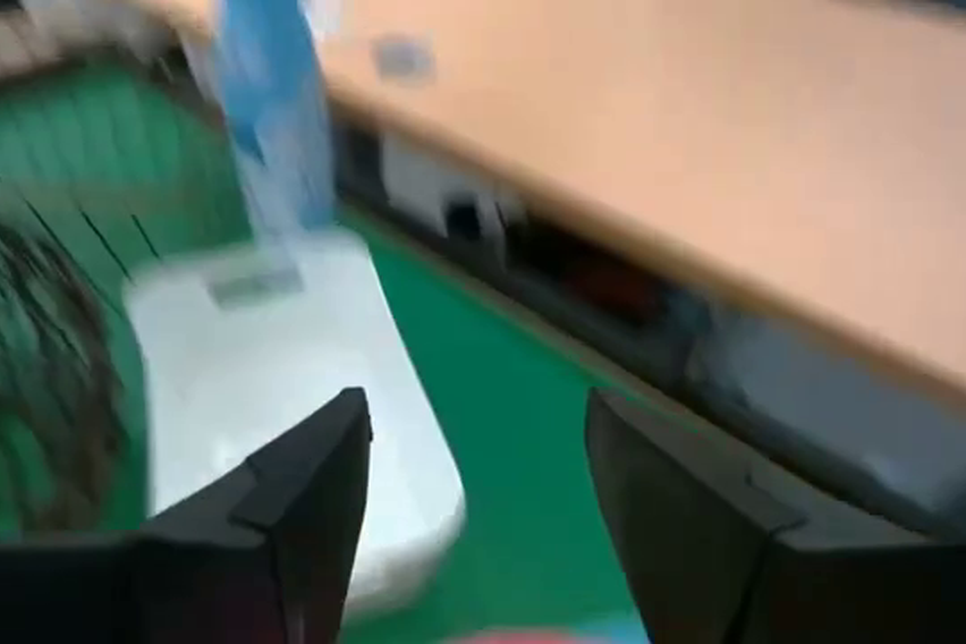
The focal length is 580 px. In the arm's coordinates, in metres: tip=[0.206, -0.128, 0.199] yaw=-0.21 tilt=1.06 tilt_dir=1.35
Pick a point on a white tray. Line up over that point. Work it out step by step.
White tray: at (276, 387)
Going straight down, the gripper lands: below the image
Offset right in the image ≈ -0.082 m
Offset up in the image ≈ 0.105 m
Image right, in the arm's axes = (cos(yaw), sin(yaw)) = (cos(-0.21), sin(-0.21)) = (0.978, -0.208)
Image up, in the arm's axes = (-sin(yaw), cos(yaw)) = (0.208, 0.978)
Move = offset right × image right + offset up × image up = -0.082 × (0.978, -0.208) + 0.105 × (0.208, 0.978) = (-0.058, 0.120) m
New position = tip + move = (0.206, -0.128) + (-0.058, 0.120) = (0.148, -0.008) m
Length of the move = √((-0.058)² + 0.120²) = 0.133 m
Lined up before moving (within 0.02 m)? 0.133 ≥ 0.02, so no
